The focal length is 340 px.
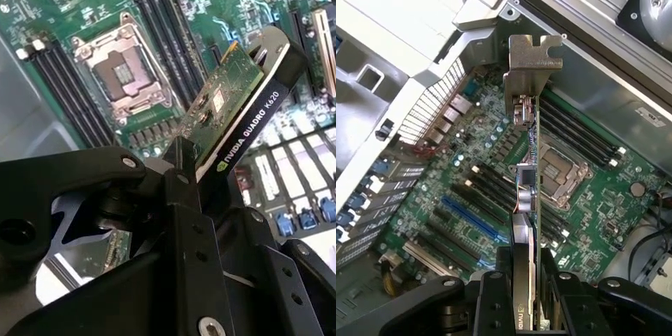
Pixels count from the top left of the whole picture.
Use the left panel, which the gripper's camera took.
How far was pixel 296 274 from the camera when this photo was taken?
0.088 metres

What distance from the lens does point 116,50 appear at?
1.128ft

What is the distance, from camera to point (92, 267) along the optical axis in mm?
318

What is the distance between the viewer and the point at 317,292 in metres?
0.095

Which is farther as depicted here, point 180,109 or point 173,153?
point 180,109

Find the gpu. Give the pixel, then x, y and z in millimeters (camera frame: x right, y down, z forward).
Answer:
[244,110], at (31, -23, 137)

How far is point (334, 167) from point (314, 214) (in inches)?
2.18

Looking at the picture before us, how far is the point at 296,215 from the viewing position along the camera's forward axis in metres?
0.301

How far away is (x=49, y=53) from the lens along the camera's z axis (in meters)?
0.349

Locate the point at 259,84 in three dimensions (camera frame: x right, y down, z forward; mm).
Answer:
(36, -33, 133)

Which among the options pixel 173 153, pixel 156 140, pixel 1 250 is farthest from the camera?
pixel 156 140

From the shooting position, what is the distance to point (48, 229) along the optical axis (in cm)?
7.5

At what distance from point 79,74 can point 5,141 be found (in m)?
0.109

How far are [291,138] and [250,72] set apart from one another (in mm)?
267

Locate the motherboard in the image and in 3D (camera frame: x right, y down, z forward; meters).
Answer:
(86, 23), at (-0.078, -0.140, 0.336)

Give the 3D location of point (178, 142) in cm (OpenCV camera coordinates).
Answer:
(0.5, -1.1, 14.3)

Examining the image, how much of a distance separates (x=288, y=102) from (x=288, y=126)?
0.030 meters

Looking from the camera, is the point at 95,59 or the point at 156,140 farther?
the point at 156,140

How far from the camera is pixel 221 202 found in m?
0.133
